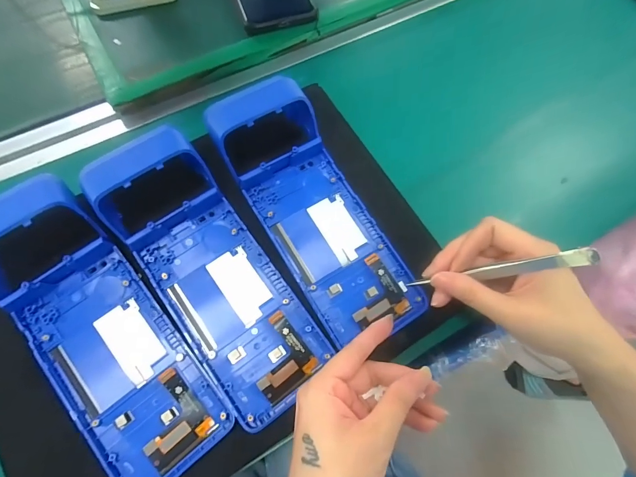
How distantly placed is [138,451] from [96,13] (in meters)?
0.40

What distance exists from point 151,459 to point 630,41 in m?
0.62

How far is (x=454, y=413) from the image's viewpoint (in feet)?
3.62

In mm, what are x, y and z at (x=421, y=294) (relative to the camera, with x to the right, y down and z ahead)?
(81, 44, 273)

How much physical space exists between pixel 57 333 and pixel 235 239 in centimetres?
14.1

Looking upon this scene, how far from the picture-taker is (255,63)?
1.130 ft

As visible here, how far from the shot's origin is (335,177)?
297 millimetres

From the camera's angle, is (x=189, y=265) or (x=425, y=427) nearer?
(x=425, y=427)

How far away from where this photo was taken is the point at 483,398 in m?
1.05

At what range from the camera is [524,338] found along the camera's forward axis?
0.23 meters

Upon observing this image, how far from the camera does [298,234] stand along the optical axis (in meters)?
0.28

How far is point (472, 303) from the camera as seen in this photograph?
0.777 feet

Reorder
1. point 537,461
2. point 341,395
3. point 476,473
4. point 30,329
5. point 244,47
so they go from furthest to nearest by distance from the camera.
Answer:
point 476,473, point 537,461, point 244,47, point 30,329, point 341,395

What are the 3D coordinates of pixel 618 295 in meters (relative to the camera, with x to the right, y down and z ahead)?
(0.484, 0.092, 0.560)

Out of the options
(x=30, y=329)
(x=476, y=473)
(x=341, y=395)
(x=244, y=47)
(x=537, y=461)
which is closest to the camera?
(x=341, y=395)

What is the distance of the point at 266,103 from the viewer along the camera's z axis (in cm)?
27.0

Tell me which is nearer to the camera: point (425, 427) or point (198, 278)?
point (425, 427)

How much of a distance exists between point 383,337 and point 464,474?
1.12 metres

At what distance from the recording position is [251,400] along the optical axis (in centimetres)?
24.3

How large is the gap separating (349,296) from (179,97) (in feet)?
0.81

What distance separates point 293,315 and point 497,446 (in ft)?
3.56

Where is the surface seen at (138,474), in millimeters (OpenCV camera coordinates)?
(-116, 153, 226)
